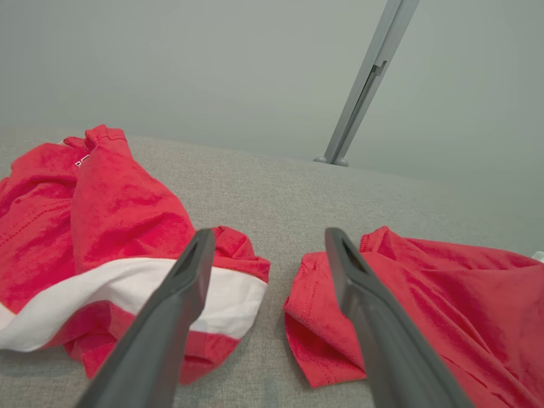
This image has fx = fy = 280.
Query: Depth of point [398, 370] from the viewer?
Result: 56 mm.
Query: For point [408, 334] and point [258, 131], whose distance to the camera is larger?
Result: Point [258, 131].
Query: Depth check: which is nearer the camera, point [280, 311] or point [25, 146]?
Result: Point [280, 311].
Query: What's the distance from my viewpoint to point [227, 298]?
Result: 154 mm.
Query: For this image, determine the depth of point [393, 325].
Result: 63 mm.
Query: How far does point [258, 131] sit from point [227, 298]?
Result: 575 mm.
